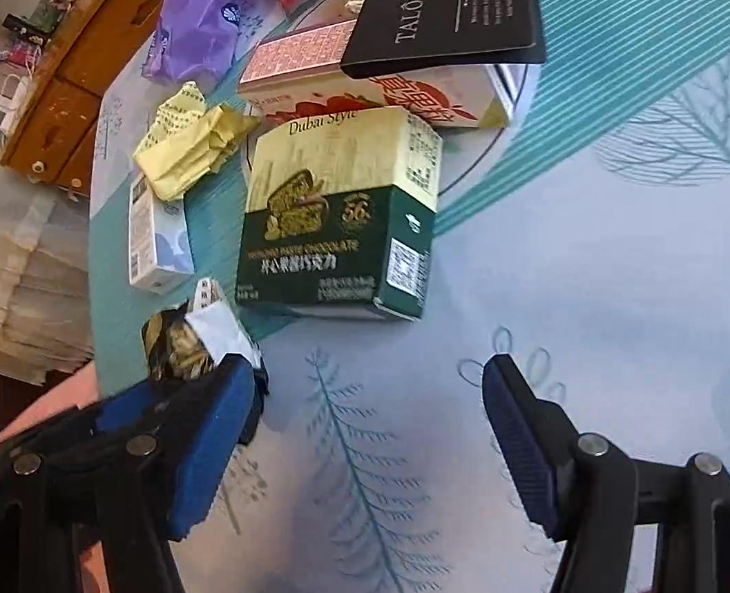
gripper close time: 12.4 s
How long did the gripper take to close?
12.4 s
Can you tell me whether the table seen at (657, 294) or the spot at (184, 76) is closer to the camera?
the table seen at (657, 294)
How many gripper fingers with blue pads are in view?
There are two gripper fingers with blue pads.
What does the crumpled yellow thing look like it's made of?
Paper or thin wrapper
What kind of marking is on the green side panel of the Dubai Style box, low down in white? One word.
Barcode
